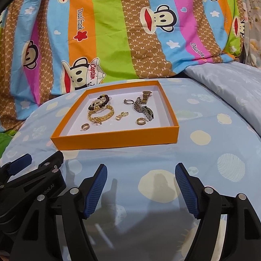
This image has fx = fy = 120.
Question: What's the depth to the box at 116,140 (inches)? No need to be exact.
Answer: Maybe 7 inches.

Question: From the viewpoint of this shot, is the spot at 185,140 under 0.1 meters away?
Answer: No.

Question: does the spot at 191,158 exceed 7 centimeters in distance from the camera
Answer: Yes.

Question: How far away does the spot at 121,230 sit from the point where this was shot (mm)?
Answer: Close to 97 millimeters.

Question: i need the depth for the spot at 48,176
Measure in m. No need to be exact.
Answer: About 0.09 meters.

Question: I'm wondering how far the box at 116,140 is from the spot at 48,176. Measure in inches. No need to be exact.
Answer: Roughly 4 inches in a straight line.

